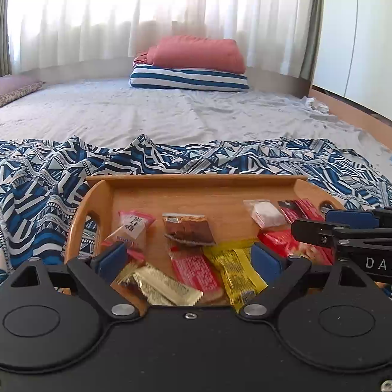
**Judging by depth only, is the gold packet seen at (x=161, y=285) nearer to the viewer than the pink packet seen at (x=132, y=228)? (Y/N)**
Y.

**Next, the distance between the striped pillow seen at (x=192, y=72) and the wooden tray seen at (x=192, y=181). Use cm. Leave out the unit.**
93.4

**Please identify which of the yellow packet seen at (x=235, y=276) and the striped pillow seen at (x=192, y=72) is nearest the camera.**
yellow packet

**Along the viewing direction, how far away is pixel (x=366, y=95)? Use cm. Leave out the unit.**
87.9

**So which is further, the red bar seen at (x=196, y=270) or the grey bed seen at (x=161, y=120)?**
grey bed

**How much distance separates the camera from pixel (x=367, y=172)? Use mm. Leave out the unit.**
513

